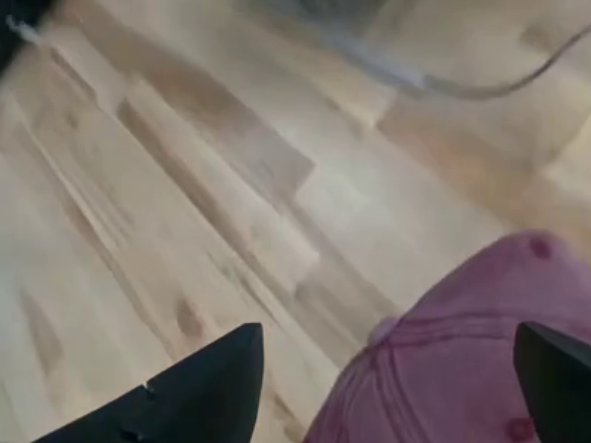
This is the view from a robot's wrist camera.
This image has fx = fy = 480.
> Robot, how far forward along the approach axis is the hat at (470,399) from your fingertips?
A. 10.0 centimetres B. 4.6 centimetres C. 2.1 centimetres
B.
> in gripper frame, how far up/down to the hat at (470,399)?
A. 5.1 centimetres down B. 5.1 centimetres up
A.
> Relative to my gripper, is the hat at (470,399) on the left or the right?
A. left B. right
B.
